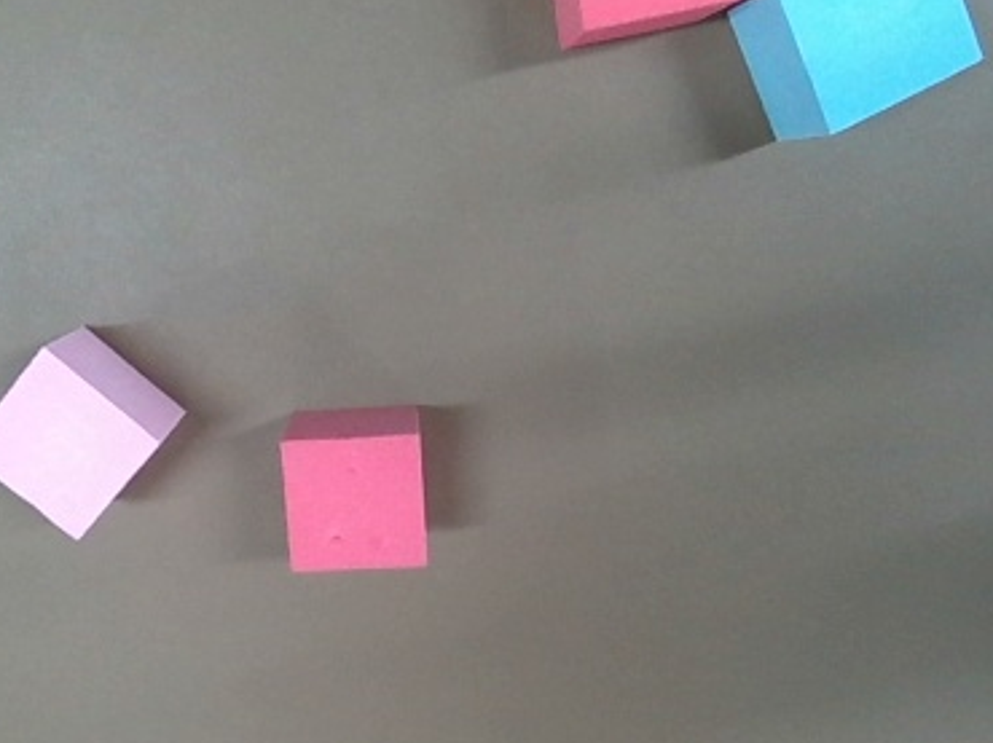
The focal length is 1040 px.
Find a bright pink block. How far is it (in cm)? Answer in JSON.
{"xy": [355, 460], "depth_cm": 44.2}
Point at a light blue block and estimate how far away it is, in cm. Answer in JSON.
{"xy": [862, 30], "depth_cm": 38.6}
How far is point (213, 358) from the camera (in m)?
0.49
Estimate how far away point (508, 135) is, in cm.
46.0
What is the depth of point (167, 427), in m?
0.47
